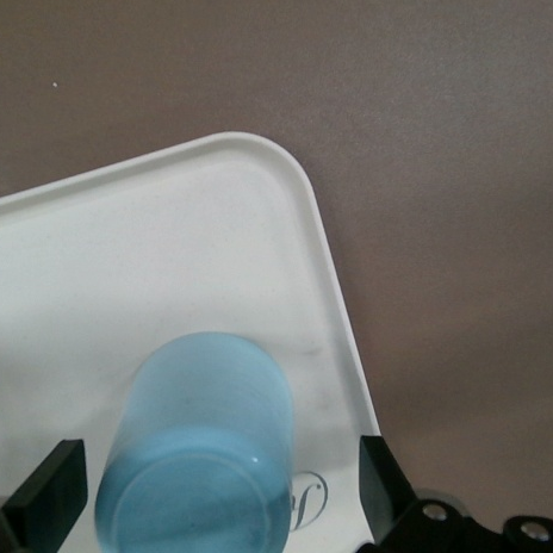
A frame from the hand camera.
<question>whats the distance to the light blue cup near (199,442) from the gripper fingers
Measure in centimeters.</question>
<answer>Looks like 4.2 centimeters.</answer>
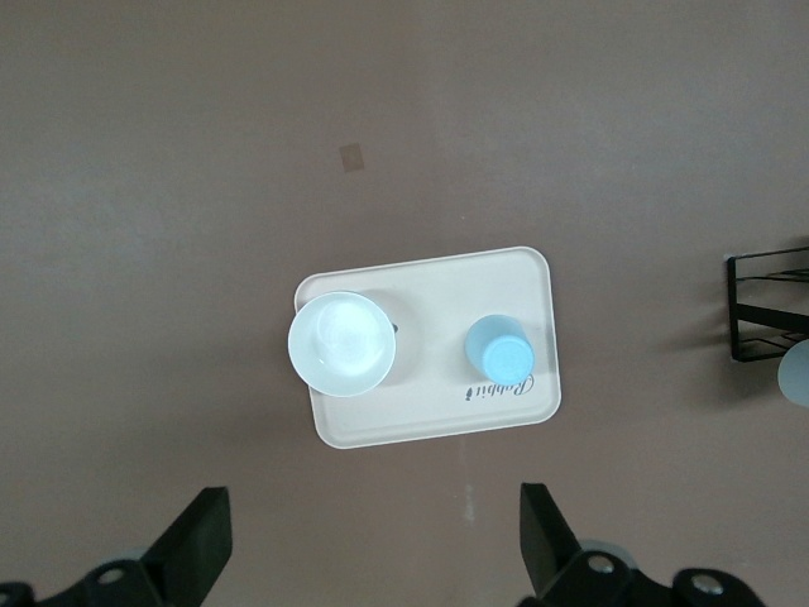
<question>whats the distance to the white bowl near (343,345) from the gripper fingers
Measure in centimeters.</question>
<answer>Looks like 42.8 centimeters.</answer>
